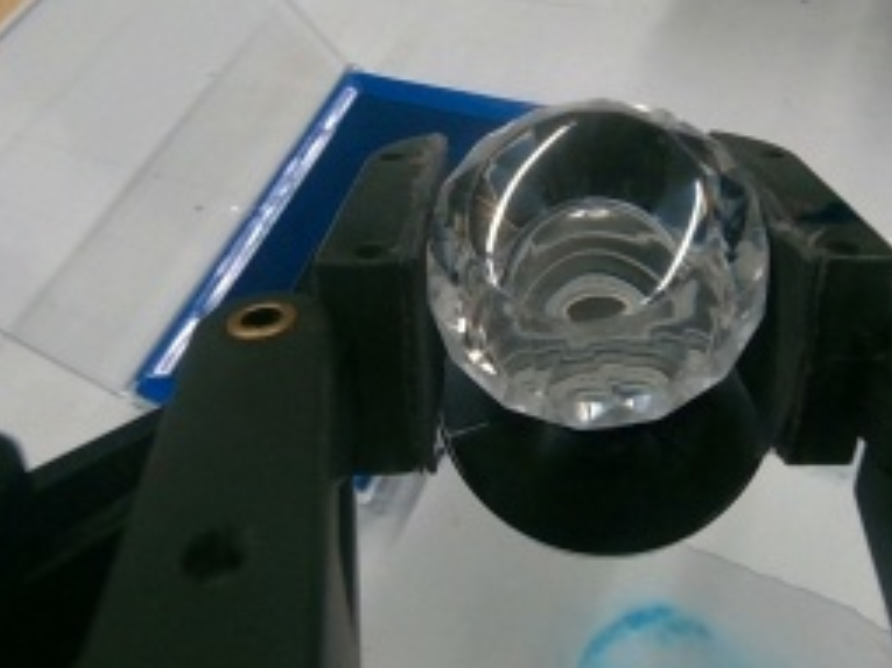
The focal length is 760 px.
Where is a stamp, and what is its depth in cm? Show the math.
Location: (599, 264)
Edge pixels: (598, 103), (598, 428)
Apparent span = 428 - 103 = 325 px
Actual span ~ 4.3 cm
Distance = focal length * actual span / apparent span = 760 * 4.3 / 325 = 10.1 cm
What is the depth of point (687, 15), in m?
0.284
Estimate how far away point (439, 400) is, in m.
0.096
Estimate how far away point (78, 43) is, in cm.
21.9
